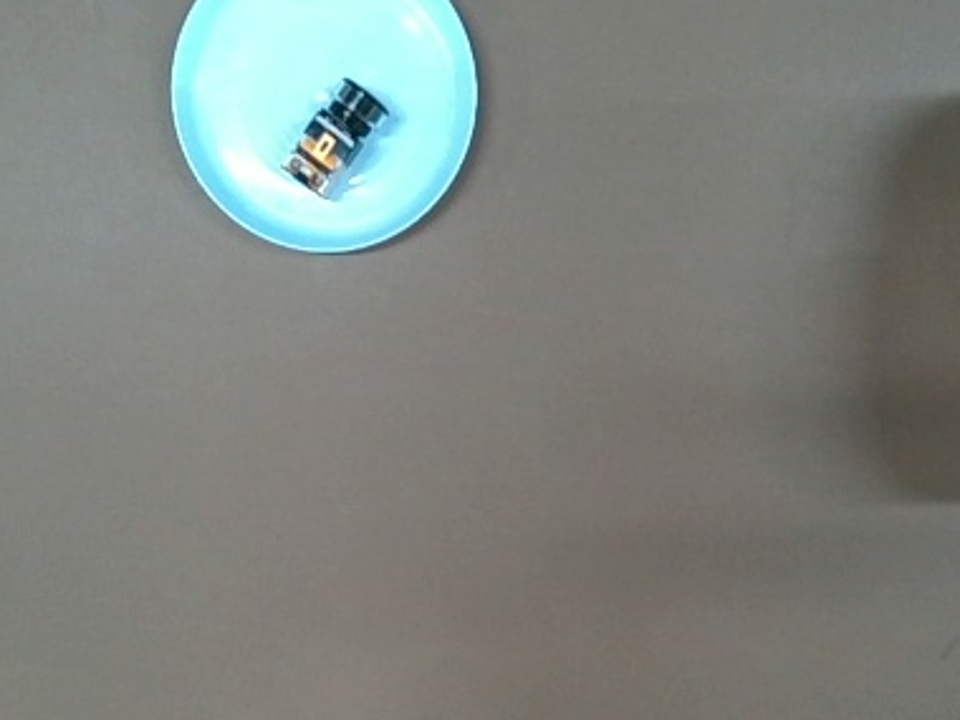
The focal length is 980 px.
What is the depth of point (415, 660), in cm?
67.8
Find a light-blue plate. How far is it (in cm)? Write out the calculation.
Position in the image: (312, 11)
Endpoints: (173, 90), (476, 90)
Size in the image = 476 - 173 = 303 px
Actual size ~ 18.4 cm
Depth = focal length * actual size / size in the image = 980 * 18.4 / 303 = 59.5 cm
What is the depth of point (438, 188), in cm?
59.9
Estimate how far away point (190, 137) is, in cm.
59.5
